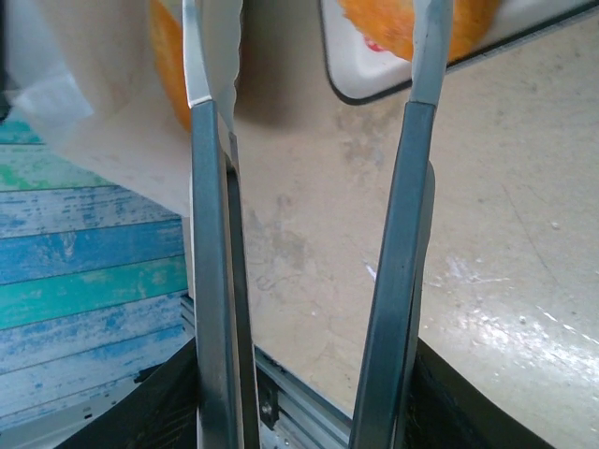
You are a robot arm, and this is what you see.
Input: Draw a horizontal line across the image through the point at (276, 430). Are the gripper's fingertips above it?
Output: Yes.
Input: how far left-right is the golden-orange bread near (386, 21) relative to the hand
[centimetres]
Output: Compared with the fingertips, the golden-orange bread near (386, 21) sits off to the side by 4 cm right.
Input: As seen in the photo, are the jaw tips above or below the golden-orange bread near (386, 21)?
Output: In the photo, the jaw tips are below the golden-orange bread near (386, 21).
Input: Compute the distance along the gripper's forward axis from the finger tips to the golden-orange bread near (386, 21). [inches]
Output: The golden-orange bread near (386, 21) lies ahead of the gripper tips, along the gripper axis, by 6 in.
